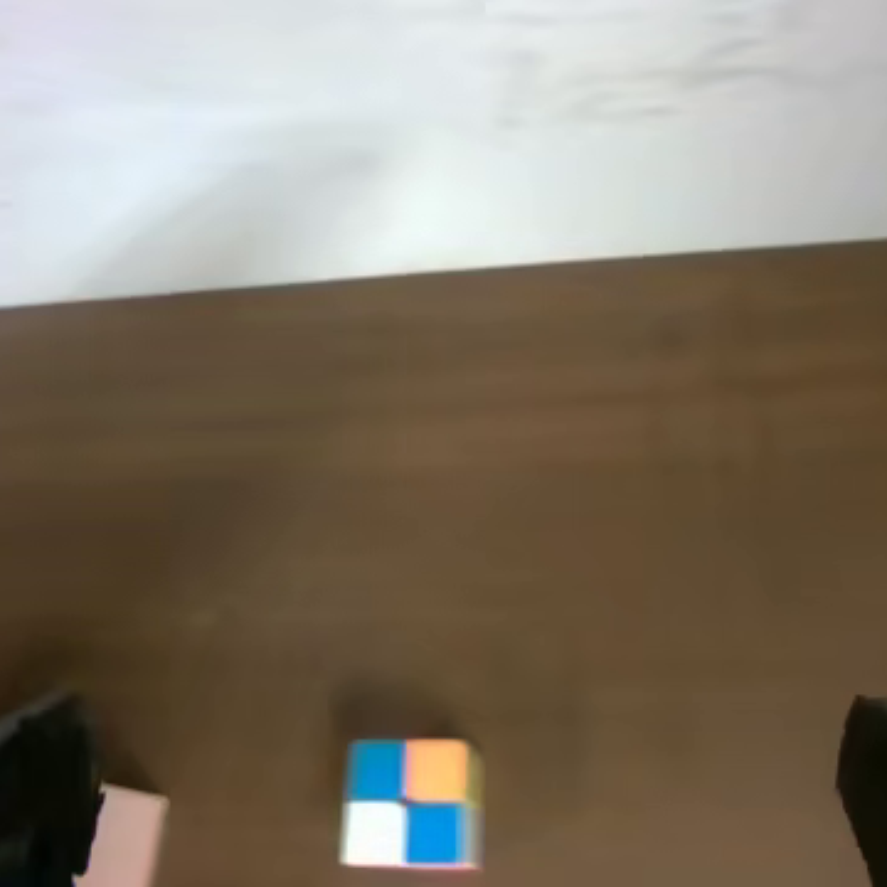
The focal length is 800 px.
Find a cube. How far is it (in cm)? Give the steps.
Position in the image: (412, 792)
Edges: (346, 804), (479, 804)
Span in pixels = 479 - 346 = 133 px
Actual span ≈ 5.6 cm
Depth = focal length · actual span / span in pixels = 800 · 5.6 / 133 = 33.7 cm
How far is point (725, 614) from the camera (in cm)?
40.6
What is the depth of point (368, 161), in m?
0.47
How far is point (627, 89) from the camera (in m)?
0.42
